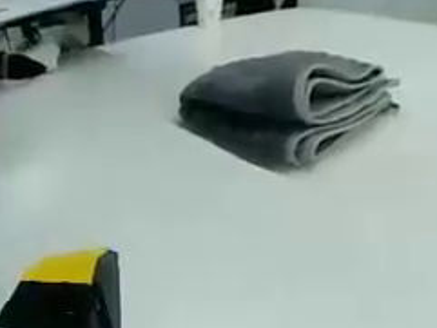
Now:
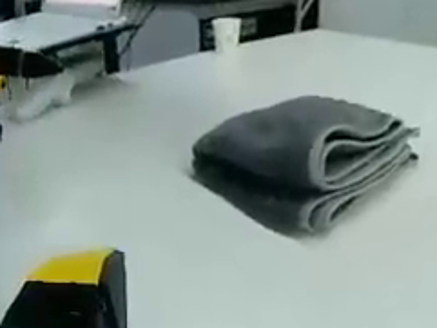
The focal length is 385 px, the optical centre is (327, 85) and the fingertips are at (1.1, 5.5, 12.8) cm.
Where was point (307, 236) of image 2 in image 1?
[293, 170]
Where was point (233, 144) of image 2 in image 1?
[220, 87]
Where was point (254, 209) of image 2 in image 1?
[241, 146]
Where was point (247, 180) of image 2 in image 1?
[234, 118]
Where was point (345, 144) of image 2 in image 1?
[327, 82]
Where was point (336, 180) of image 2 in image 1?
[320, 115]
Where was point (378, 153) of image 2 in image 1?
[359, 96]
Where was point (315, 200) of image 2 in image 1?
[300, 133]
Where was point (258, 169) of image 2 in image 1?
[245, 108]
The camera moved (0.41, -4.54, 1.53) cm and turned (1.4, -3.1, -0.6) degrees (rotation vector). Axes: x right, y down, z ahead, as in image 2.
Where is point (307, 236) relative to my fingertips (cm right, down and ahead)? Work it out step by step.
Same point in image 1: (293, 170)
Lens distortion: too large to triangulate
Estimated depth ≈ 30.8 cm
Right of the camera ≈ -1.7 cm
Down from the camera ≈ 12.8 cm
Offset = (right, down, depth) − fingertips = (-1.7, 12.8, 30.8) − (1.1, 5.5, 12.8) = (-2.8, 7.3, 18.0) cm
Is that point where the fingertips would close? no
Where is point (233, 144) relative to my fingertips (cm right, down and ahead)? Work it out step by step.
Same point in image 1: (220, 87)
Lens distortion: small
Corrected for the turn = (220, 87) rotated by (-1.4, 3.1, 0.6) degrees = (242, 95)
Parallax in y = 95 − 144 = -49 px
Pixels from centre = 95 − 85 = 10 px
Depth = (focal length × move down − pixels from centre × move ahead) ÷ parallax = (385 × (-4.54) − 10 × 1.53) ÷ (-49) = (-1747.9 − 15.3) ÷ (-49) = -1763.2 ÷ (-49) = 36.0 cm
Right of the camera ≈ -9.1 cm
Down from the camera ≈ 5.7 cm
Offset = (right, down, depth) − fingertips = (-9.1, 5.7, 36.0) − (1.1, 5.5, 12.8) = (-10.2, 0.2, 23.2) cm
Is that point where the fingertips would close? no
